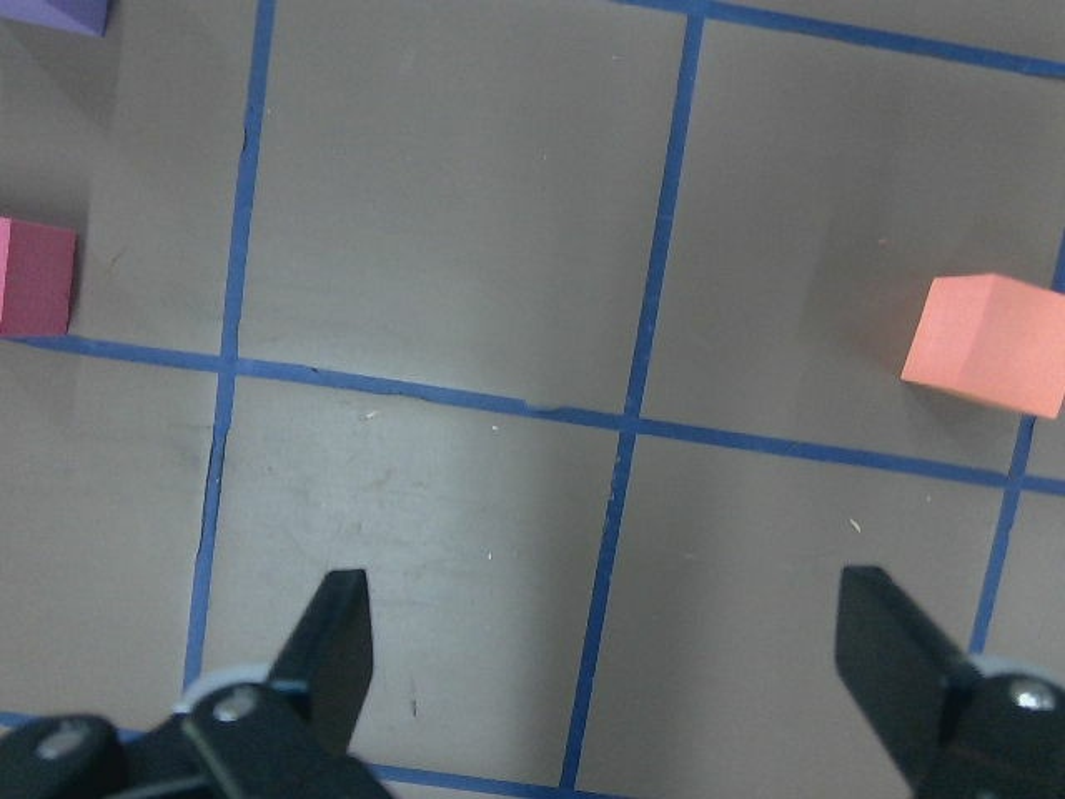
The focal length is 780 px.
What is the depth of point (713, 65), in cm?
44.5
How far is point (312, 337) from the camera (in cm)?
45.5
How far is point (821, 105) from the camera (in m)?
0.449
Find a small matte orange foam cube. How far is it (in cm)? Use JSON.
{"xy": [989, 340], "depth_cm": 40.8}
